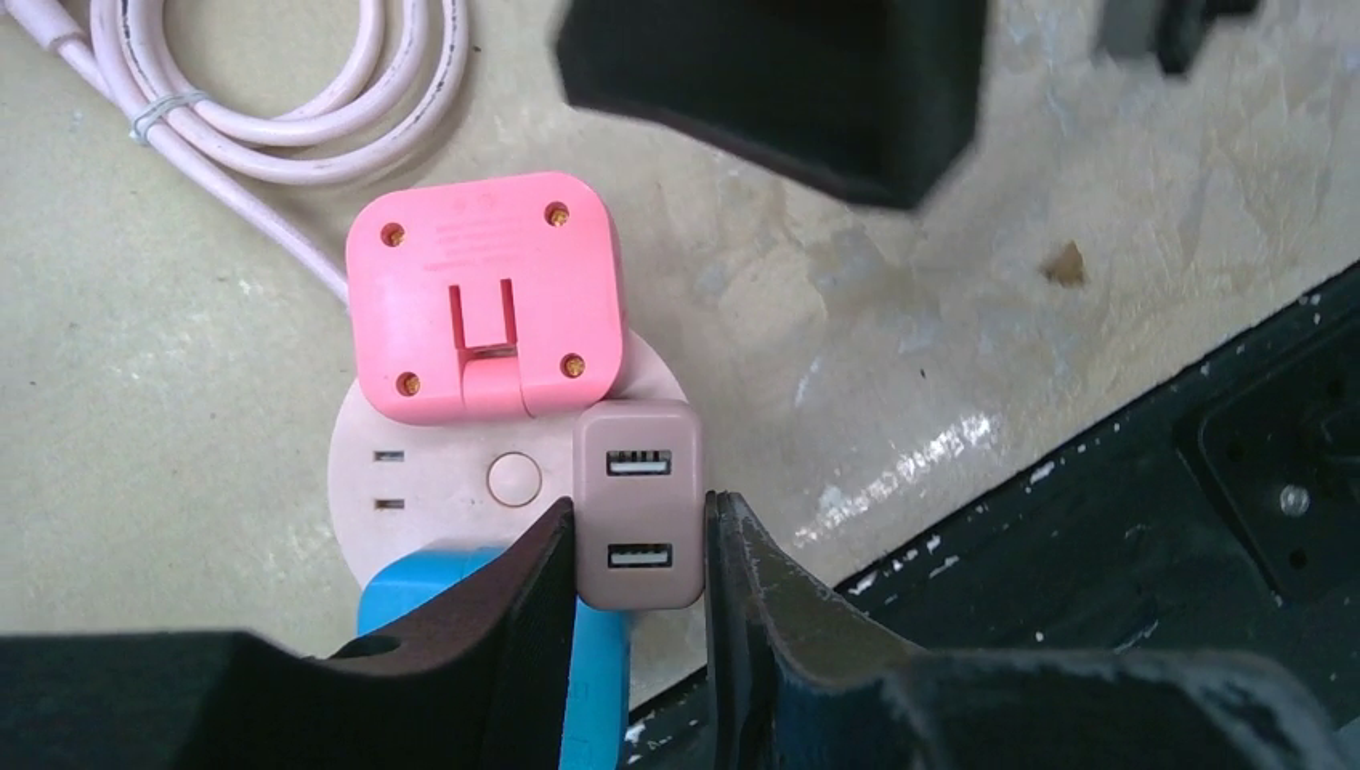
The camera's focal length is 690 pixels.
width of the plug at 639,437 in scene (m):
0.024
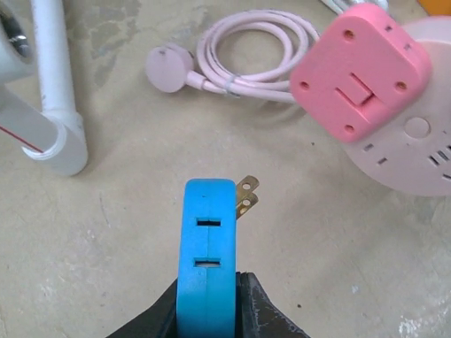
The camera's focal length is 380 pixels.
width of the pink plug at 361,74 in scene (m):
0.063
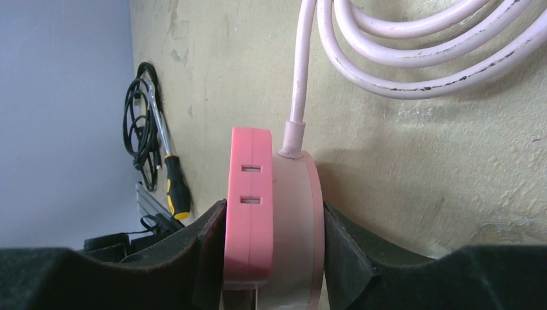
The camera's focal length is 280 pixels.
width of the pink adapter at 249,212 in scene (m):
0.016
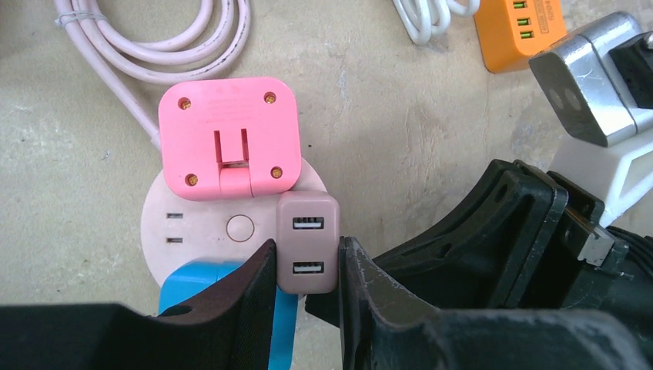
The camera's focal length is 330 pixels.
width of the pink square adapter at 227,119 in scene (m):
0.065
